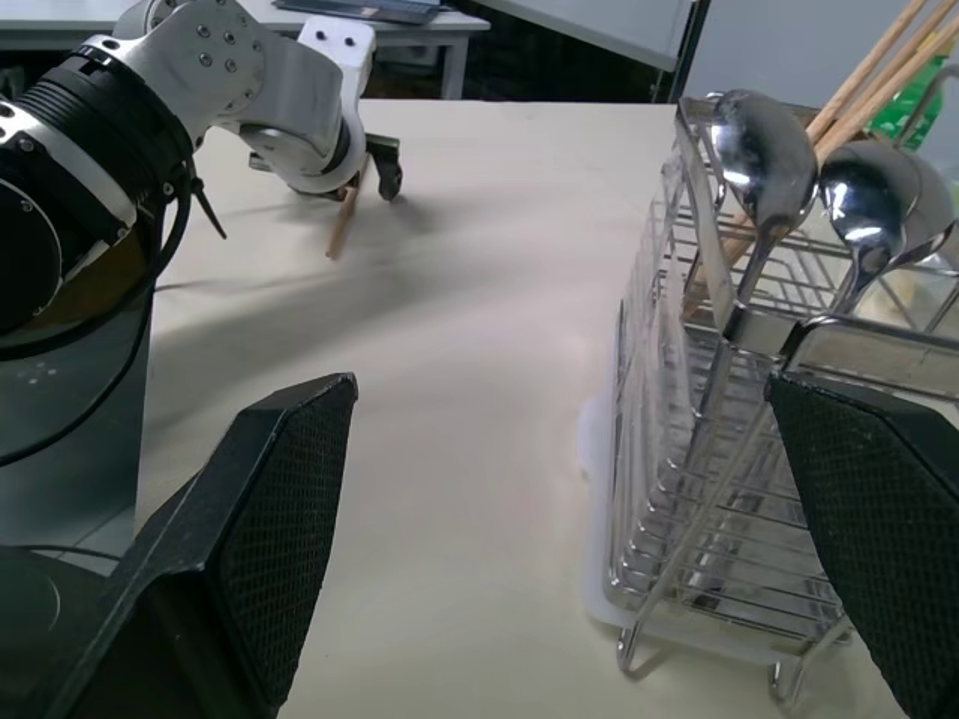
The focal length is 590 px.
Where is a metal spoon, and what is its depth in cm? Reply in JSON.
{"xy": [764, 149], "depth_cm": 18.0}
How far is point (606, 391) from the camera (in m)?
0.329
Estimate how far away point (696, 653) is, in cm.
21.6
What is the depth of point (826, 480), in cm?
8.4
